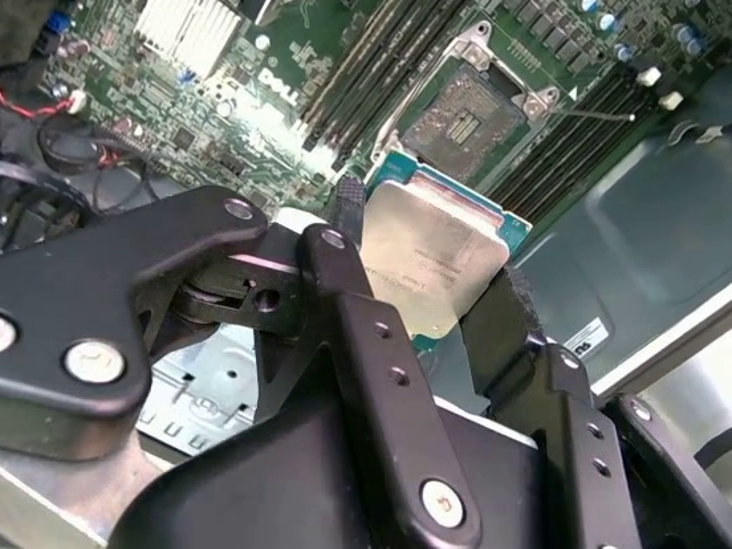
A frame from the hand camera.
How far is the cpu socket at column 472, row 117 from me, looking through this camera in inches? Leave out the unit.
12.4
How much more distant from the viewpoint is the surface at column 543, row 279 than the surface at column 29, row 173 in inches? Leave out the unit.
2.4
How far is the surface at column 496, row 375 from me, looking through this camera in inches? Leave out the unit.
5.0
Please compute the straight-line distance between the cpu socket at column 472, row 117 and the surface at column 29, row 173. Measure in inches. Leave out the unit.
9.5
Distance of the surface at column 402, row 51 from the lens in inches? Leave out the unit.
11.7
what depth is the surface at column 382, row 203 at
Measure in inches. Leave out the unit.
5.4
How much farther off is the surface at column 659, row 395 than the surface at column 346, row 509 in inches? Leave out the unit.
12.9
